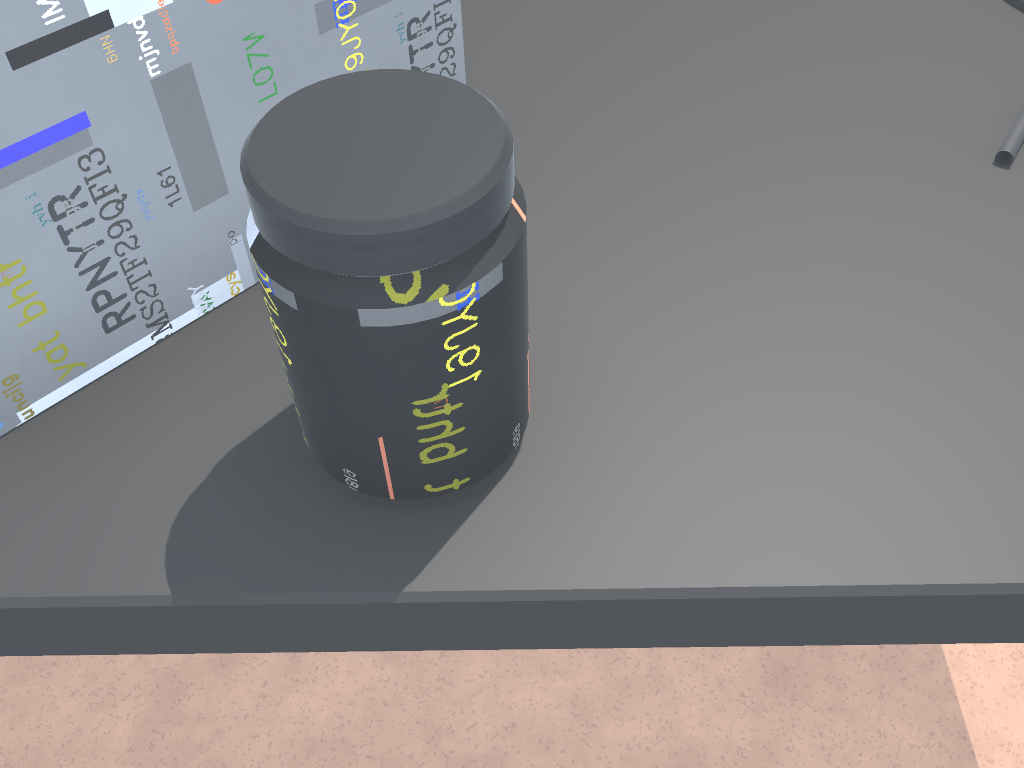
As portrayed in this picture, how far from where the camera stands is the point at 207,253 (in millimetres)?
308

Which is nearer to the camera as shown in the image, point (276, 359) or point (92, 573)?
point (92, 573)

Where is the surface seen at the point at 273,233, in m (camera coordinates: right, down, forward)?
(-0.050, -0.031, 0.211)

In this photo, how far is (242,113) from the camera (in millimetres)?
290

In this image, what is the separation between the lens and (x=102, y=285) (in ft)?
0.94

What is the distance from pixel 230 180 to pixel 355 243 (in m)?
0.11

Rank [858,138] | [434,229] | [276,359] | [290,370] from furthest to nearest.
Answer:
[858,138]
[276,359]
[290,370]
[434,229]

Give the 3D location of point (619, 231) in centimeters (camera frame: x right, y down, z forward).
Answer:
(3.6, -5.2, 34.3)

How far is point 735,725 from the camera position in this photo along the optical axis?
3.123ft

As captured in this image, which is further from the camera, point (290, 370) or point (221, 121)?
point (221, 121)

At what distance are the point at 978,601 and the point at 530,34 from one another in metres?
0.29

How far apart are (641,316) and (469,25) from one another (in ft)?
0.61

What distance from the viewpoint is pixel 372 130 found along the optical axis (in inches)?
8.69

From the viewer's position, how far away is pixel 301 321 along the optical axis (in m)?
0.22

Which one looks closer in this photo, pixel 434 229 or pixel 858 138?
pixel 434 229

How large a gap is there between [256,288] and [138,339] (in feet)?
0.14

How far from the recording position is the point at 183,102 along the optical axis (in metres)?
0.27

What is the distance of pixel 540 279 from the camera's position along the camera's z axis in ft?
1.07

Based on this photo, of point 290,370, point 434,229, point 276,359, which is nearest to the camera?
point 434,229

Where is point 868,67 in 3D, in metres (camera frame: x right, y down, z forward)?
(0.142, -0.126, 0.405)

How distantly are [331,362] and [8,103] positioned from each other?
0.10m

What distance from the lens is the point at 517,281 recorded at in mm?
234
